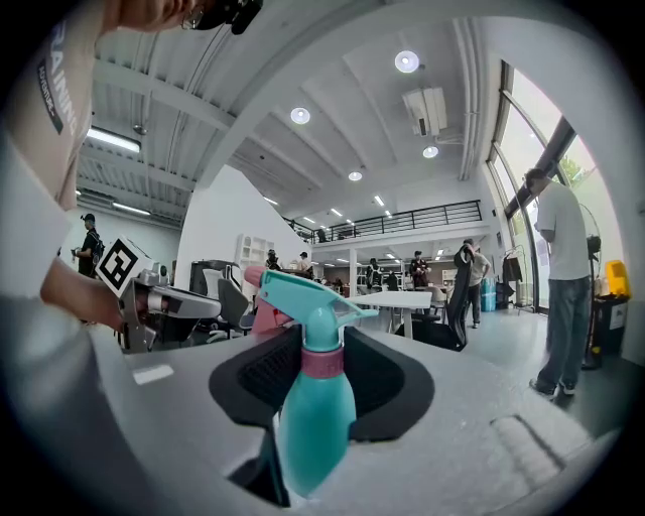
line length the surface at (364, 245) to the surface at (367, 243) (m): 0.15
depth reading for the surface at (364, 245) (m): 6.02
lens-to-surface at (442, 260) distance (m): 6.09
